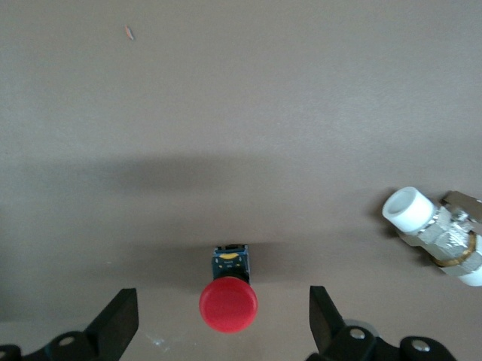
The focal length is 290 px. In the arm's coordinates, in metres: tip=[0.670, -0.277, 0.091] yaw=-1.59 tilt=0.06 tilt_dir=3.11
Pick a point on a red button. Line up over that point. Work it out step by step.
Red button: at (228, 301)
Going straight down, the gripper lands at: (232, 235)
Offset right in the image ≈ 0.000 m
Offset up in the image ≈ -0.020 m
Image right, in the arm's axes = (cos(yaw), sin(yaw)) = (cos(-1.59), sin(-1.59)) = (-0.019, -1.000)
Image up, in the arm's axes = (-sin(yaw), cos(yaw)) = (1.000, -0.019)
Move = offset right × image right + offset up × image up = 0.000 × (-0.019, -1.000) + (-0.020) × (1.000, -0.019) = (-0.020, 0.000) m
Target = tip + move = (0.670, -0.277) + (-0.020, 0.000) = (0.650, -0.277) m
Distance to move = √((-0.020)² + 0.000²) = 0.02000 m
Lined up before the move (within 0.02 m)? 0.02000 ≥ 0.02, so no
